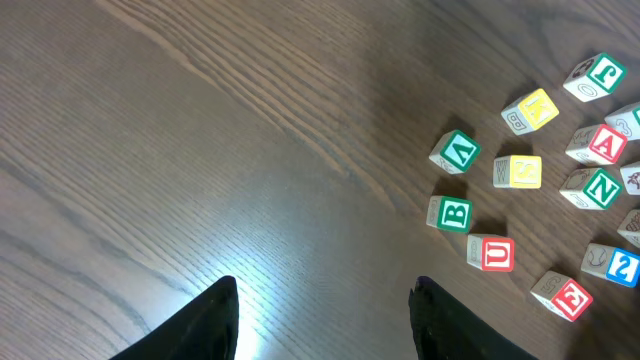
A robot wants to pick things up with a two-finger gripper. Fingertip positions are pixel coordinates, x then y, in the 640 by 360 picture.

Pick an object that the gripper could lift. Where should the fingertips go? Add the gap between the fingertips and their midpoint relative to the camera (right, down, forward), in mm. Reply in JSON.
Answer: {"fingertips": [[484, 276], [488, 223]], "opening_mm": 53, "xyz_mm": [163, 69, 321]}

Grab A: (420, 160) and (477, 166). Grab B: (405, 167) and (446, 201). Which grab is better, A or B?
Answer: A

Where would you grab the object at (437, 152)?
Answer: [[428, 137], [470, 170]]

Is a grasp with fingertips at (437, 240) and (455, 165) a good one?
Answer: No

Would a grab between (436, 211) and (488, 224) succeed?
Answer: No

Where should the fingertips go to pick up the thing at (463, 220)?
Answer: [[444, 243], [453, 184]]

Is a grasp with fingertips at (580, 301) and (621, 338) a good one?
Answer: No

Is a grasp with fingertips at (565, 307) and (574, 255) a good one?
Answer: No

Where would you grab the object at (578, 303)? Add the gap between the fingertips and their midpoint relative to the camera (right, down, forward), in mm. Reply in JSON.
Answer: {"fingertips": [[533, 317], [574, 269]], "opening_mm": 63, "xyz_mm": [231, 112, 320]}

